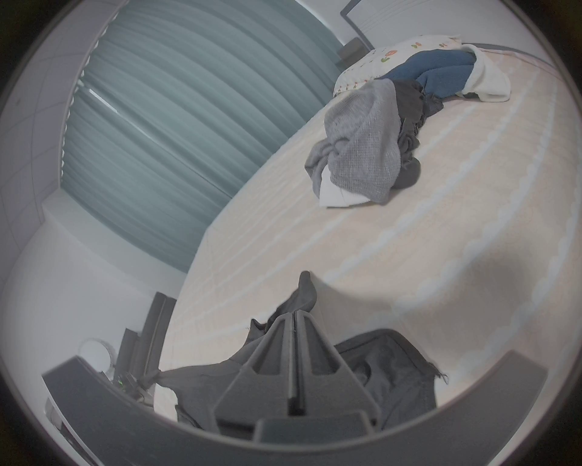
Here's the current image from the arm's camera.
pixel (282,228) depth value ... 36 cm
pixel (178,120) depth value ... 100 cm
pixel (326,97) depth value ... 105 cm
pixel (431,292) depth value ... 11 cm
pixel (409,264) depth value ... 14 cm
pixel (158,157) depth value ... 116 cm
